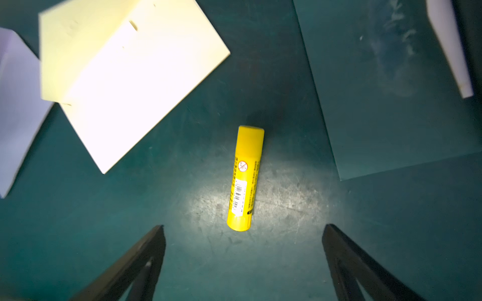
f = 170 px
For a narrow frame that holds only half the photo, right or left, which half should go in so the dark green paper envelope is excluded?
Answer: left
If air were blown at the dark green paper envelope from the outside inward toward the photo's middle, which way would the dark green paper envelope be pushed, right or left?
Answer: left
